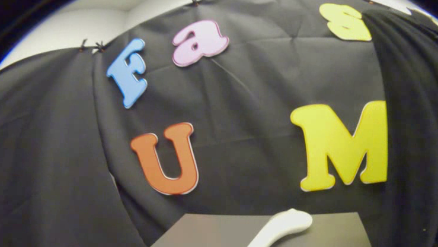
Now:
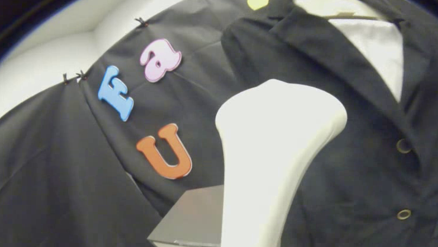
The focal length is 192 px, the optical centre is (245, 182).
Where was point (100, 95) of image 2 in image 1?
[109, 71]
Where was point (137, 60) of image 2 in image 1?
[171, 38]
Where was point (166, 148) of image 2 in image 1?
[169, 153]
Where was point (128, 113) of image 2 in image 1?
[134, 98]
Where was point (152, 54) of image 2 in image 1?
[192, 34]
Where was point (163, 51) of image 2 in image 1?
[207, 34]
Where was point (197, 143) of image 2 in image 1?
[213, 156]
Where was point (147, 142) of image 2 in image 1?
[146, 141]
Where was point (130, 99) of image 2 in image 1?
[143, 82]
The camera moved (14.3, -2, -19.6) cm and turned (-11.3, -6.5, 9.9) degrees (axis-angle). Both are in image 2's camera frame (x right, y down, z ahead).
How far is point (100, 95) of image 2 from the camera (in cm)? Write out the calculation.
In image 1: (109, 71)
Lens distortion: too large to triangulate
Depth ≈ 66.7 cm
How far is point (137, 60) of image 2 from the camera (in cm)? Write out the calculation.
In image 1: (171, 38)
Lens distortion: too large to triangulate
Depth ≈ 56.2 cm
